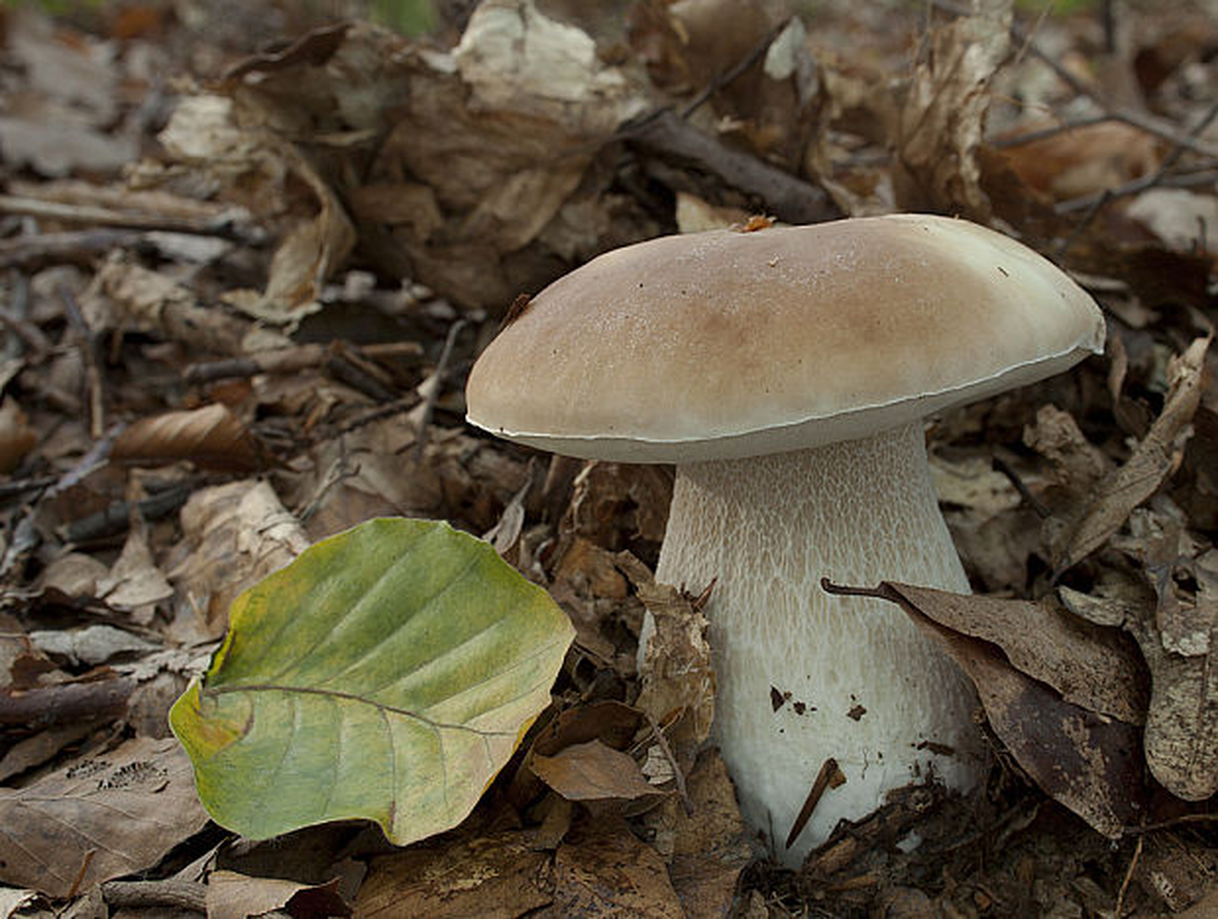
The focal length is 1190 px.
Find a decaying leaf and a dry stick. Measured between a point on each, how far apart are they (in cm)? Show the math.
Decaying leaf: pixel (1040, 721), depth ≈ 21.8 cm
Dry stick: pixel (735, 167), depth ≈ 34.6 cm
Offset across the image ≈ 13.9 cm
Depth offset = 34.6 - 21.8 = 12.8 cm
Distance = sqrt(offset across the image^2 + depth offset^2) = sqrt(13.9^2 + 12.8^2) = 18.9 cm
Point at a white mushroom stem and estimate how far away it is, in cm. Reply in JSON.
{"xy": [822, 633], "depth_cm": 23.1}
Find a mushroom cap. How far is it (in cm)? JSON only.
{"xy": [778, 338], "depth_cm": 18.9}
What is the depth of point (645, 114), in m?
0.348
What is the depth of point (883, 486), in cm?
23.6
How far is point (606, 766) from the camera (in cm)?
21.8
